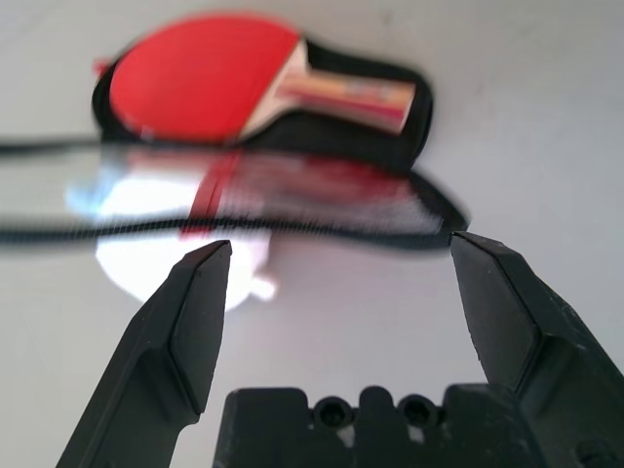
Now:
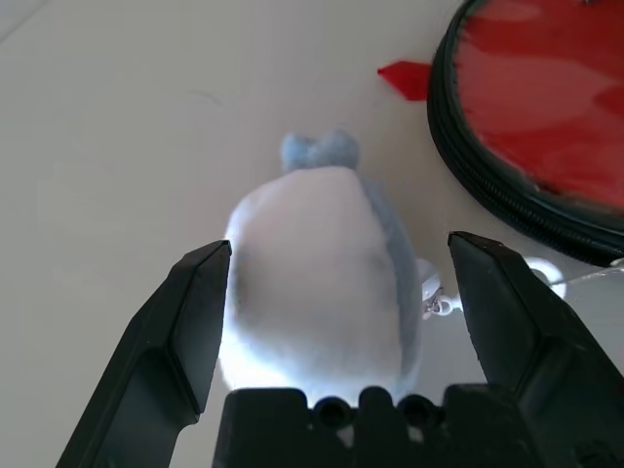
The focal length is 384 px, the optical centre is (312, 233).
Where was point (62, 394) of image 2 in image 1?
[30, 338]
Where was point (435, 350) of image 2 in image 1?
[311, 274]
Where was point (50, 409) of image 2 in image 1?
[20, 350]
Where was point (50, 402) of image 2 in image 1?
[20, 344]
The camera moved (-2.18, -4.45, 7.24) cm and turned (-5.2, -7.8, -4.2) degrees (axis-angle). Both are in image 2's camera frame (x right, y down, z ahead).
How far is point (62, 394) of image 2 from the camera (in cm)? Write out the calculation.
Same point in image 1: (30, 338)
Lens distortion: small
With the camera's turn undone = (30, 338) rotated by (5.2, 7.8, 4.2) degrees = (103, 277)
Shift in y = 277 − 394 = -117 px
Pixels from centre = 277 − 233 = 44 px
Depth = (focal length × move down − pixels from centre × move ahead) ÷ shift = (384 × (-4.45) − 44 × 7.24) ÷ (-117) = (-1708.8 − 318.56) ÷ (-117) = -2027.36 ÷ (-117) = 17.3 cm
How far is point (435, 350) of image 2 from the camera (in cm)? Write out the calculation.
Same point in image 1: (311, 274)
Lens distortion: small
With the camera's turn undone = (311, 274) rotated by (5.2, 7.8, 4.2) degrees = (362, 241)
Shift in y = 241 − 350 = -109 px
Pixels from centre = 241 − 233 = 8 px
Depth = (focal length × move down − pixels from centre × move ahead) ÷ shift = (384 × (-4.45) − 8 × 7.24) ÷ (-109) = (-1708.8 − 57.92) ÷ (-109) = -1766.72 ÷ (-109) = 16.2 cm
